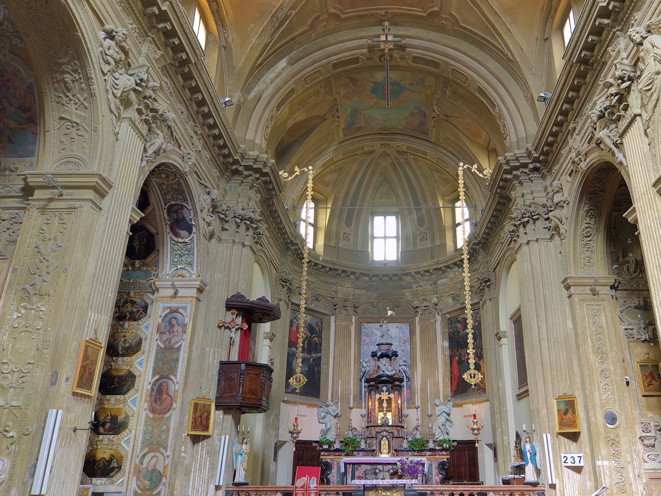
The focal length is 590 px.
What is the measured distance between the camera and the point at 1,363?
826cm

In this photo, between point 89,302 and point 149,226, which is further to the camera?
point 149,226

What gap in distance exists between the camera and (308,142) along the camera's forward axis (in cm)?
2243

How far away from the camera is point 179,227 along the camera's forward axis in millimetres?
14200

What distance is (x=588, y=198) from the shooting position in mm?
13050

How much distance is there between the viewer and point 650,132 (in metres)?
8.74

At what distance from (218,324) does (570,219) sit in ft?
28.2

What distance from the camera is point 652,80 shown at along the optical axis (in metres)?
8.79

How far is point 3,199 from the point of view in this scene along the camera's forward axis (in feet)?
30.9

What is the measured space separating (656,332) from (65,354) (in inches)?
457

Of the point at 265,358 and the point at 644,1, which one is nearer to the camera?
the point at 644,1

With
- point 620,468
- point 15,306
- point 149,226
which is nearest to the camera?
point 15,306

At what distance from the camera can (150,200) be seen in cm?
1360

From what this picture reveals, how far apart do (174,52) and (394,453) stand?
14.0 metres

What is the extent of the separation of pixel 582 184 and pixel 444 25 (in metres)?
8.18

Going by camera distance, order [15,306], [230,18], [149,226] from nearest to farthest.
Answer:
[15,306] < [149,226] < [230,18]

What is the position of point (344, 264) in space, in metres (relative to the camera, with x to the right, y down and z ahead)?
(0.66, 0.67, 24.97)

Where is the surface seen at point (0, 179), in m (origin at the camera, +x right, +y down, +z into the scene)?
(-4.92, -1.05, 9.49)

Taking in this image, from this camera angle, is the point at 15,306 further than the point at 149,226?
No

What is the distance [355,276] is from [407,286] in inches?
87.9

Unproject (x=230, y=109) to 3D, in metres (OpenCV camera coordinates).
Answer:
(-2.80, -3.98, 17.22)

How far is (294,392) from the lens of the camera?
71.1ft

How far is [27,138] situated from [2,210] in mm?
1150
